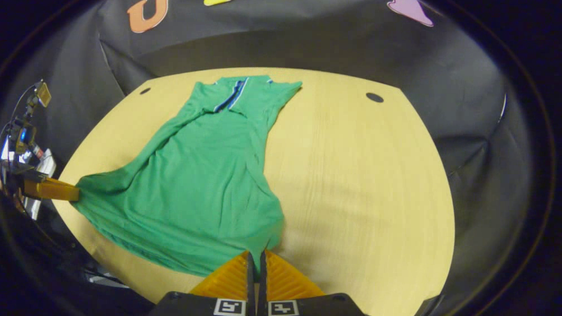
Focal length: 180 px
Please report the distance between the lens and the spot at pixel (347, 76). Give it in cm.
51.4 centimetres
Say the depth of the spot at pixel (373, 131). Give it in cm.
32.1 centimetres
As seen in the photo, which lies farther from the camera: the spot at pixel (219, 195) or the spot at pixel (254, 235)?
the spot at pixel (219, 195)
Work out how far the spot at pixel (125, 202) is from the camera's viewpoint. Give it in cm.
20.8 centimetres
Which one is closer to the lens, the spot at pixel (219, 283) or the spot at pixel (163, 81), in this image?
the spot at pixel (219, 283)
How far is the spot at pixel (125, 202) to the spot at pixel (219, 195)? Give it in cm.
18.1 centimetres
